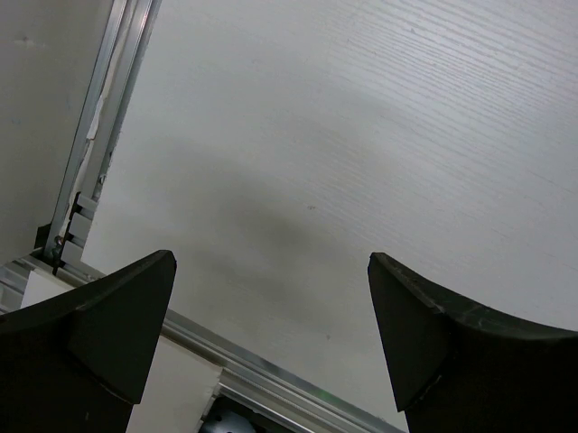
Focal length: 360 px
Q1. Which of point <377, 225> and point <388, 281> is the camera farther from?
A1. point <377, 225>

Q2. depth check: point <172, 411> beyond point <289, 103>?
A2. yes

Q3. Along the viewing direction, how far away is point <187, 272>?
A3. 11.3 in

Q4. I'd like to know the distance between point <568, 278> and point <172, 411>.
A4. 13.1 in

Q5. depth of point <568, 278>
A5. 9.3 in

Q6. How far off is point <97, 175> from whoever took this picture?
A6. 11.9 in

